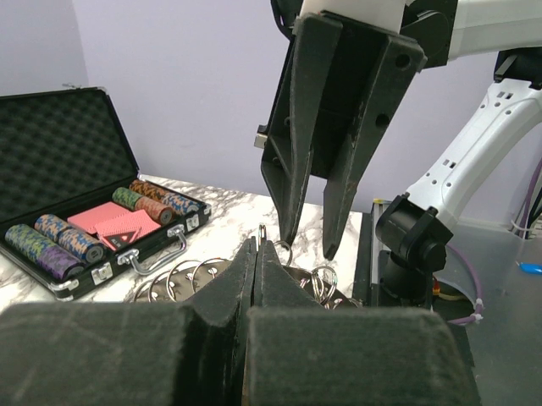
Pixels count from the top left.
> Guess how far the spot at pixel (127, 172) is from the lens. Give it in centimeters. No need to be exact.
73
> Tell which is farther away: the spot at pixel (229, 85) or the spot at pixel (284, 95).
spot at pixel (229, 85)
> From this vantage point, how far off is the spot at pixel (35, 140), in centimeters? No need to be exact.
60
